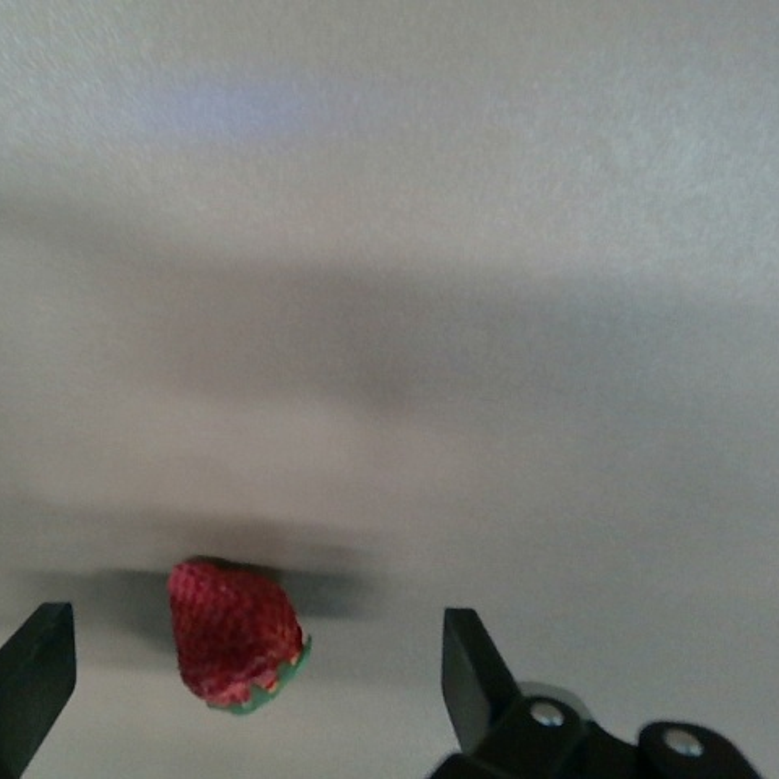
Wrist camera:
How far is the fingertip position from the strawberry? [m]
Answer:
0.018 m
